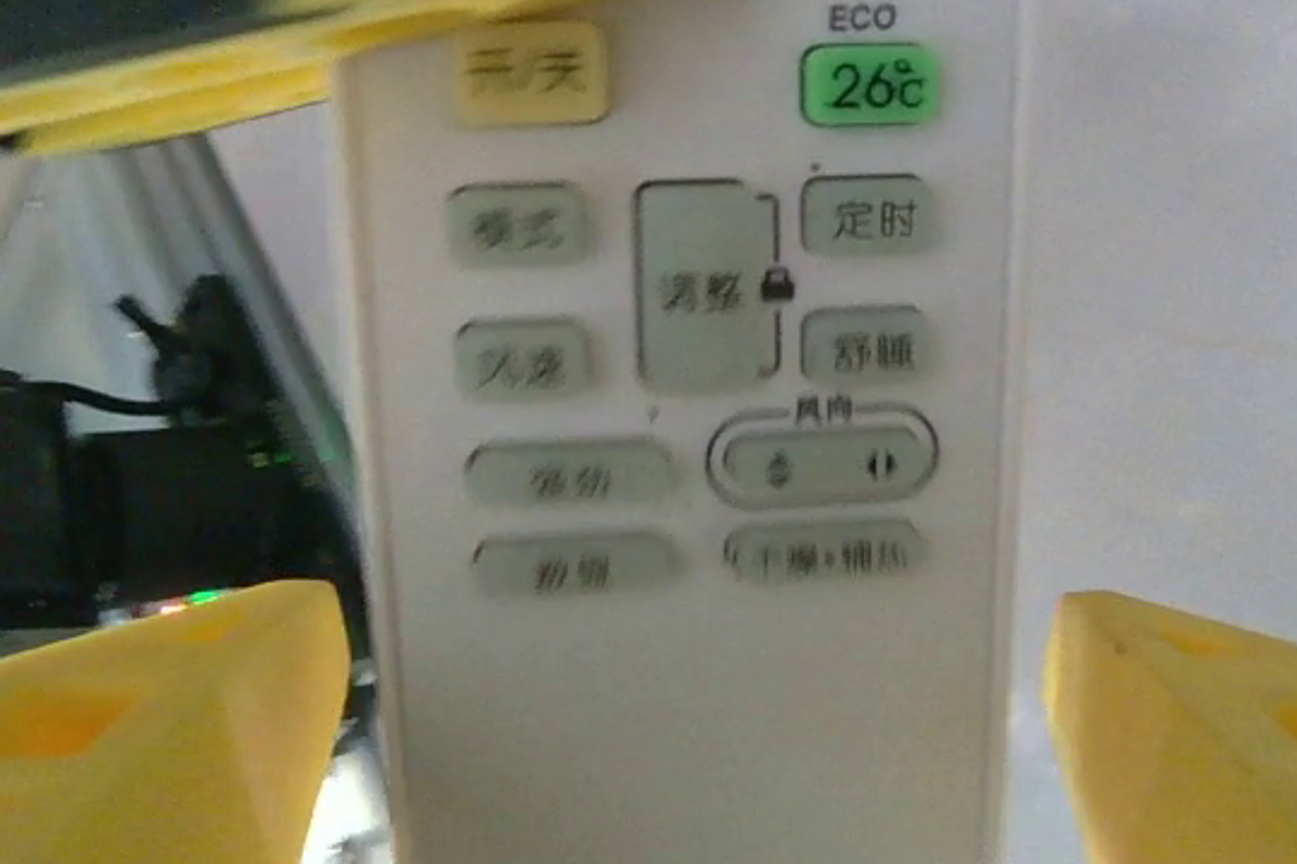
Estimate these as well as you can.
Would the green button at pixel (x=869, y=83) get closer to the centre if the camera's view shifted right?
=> yes
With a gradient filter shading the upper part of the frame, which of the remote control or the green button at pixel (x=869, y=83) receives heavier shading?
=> the green button
